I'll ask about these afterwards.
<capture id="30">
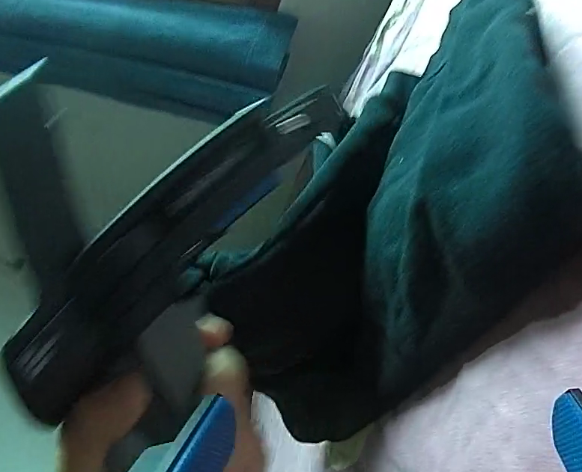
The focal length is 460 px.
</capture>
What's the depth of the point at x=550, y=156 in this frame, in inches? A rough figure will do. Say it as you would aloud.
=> five inches
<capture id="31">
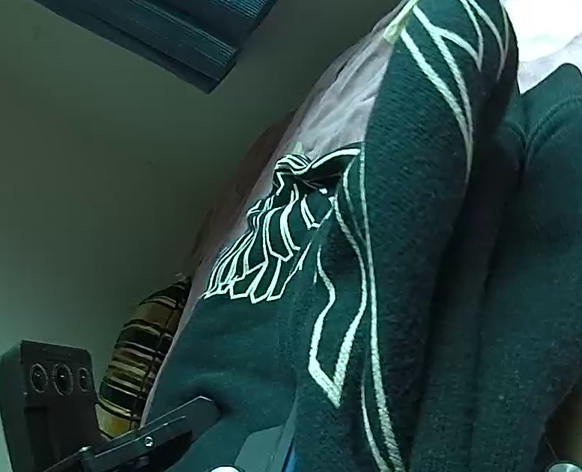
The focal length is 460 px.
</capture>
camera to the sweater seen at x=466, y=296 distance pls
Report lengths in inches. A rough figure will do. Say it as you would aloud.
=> four inches
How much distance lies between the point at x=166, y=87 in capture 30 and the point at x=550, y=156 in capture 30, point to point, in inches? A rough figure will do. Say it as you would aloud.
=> thirty-three inches
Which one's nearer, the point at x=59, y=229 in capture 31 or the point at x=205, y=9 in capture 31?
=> the point at x=205, y=9 in capture 31
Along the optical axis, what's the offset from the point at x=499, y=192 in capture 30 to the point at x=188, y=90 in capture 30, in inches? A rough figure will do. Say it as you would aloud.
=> twenty-eight inches
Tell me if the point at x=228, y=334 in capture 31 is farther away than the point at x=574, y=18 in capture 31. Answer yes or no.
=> yes
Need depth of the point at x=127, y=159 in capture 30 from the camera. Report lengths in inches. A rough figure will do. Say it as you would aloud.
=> forty-nine inches
